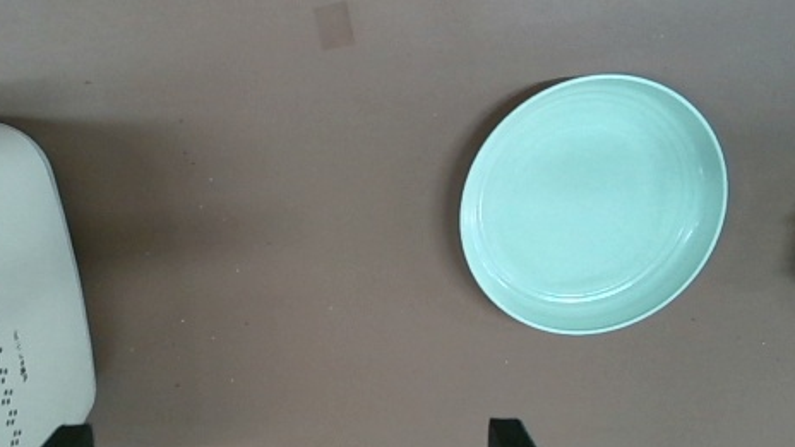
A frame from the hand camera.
The span of the pale green plate at (597, 190) from edge to edge is 19.8 centimetres.
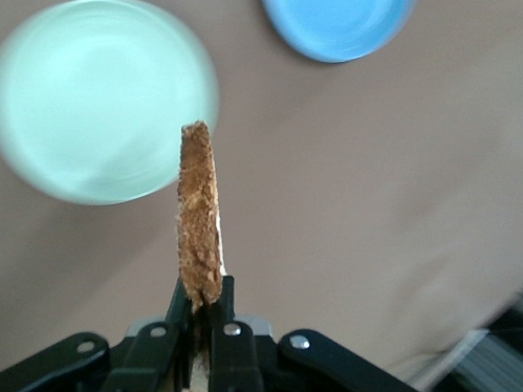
The span of the bread slice at (199, 233) from edge to edge is 1.5 centimetres.
